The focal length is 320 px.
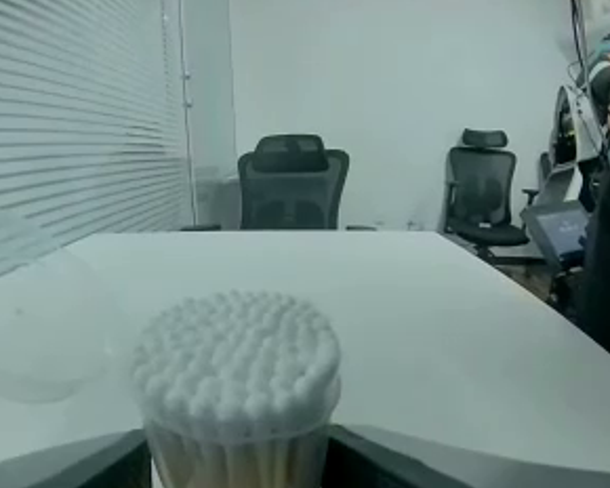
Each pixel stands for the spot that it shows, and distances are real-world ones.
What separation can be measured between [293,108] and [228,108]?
51.2cm

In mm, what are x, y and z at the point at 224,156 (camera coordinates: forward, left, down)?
(1713, 436, -495)

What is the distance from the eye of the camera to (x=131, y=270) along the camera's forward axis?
338 mm

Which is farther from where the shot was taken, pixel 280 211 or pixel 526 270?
pixel 526 270

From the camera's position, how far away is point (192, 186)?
1.168m

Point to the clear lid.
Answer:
(3, 308)

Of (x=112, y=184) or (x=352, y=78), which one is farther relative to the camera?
(x=352, y=78)

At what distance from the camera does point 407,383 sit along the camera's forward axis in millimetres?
182

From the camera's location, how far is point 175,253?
403 mm

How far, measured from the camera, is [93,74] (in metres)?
0.518

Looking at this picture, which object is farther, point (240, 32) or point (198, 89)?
point (240, 32)

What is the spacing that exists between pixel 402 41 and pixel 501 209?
4.737ft

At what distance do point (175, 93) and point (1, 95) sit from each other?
2.388ft

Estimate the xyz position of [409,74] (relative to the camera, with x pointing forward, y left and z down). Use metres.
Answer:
(2.233, -0.785, -1.224)

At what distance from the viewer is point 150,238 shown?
476 millimetres

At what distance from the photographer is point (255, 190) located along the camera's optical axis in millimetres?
1545

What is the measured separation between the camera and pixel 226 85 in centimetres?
172.5

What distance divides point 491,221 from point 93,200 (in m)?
2.687
